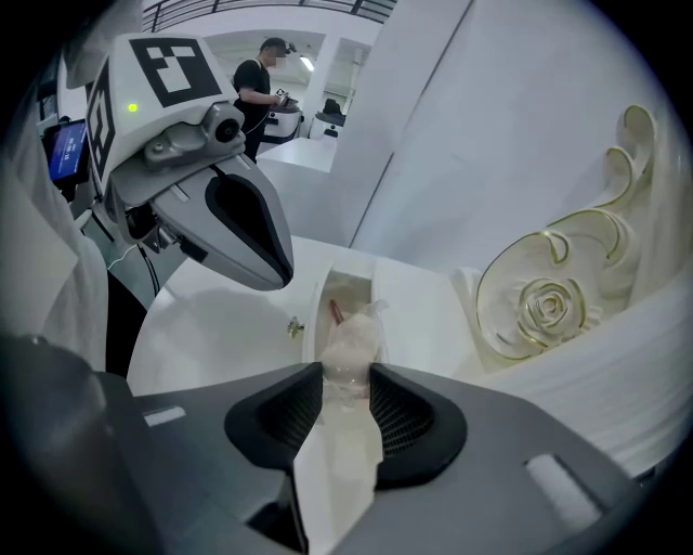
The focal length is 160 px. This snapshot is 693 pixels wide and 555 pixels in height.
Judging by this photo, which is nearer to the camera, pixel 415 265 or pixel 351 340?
pixel 351 340

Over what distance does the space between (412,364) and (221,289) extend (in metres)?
0.255

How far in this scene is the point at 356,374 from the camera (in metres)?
0.103

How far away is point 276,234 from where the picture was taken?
0.389ft

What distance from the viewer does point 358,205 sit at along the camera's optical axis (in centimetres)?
83.1

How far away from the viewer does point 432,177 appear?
0.365 metres

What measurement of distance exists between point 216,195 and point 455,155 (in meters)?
0.463

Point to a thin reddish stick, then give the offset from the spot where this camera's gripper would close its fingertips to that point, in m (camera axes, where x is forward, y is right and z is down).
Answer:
(336,310), offset (0.110, -0.007, -0.012)

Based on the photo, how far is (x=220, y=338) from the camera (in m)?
0.163

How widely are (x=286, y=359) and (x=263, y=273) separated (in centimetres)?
12.4

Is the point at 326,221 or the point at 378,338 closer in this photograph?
the point at 378,338

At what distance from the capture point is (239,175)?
0.327 feet

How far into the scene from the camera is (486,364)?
0.139m

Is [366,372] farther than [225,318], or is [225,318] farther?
[225,318]

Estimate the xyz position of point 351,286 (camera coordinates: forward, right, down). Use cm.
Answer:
(21.5, 0.7, 0.9)

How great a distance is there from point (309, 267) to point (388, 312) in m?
0.171

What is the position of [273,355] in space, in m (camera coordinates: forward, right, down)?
(0.175, -0.087, 0.089)

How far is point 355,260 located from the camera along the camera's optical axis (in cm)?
21.7
